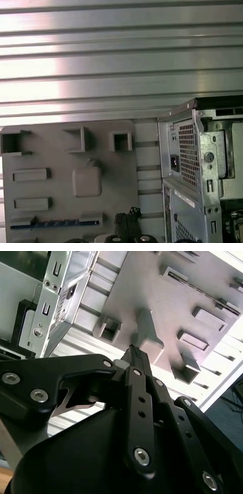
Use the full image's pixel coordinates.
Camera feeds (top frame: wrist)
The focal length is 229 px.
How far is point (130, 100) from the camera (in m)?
0.384
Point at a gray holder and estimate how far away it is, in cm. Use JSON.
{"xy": [58, 192], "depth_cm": 36.9}
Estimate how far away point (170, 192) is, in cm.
32.3
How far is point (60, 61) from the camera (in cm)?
38.4
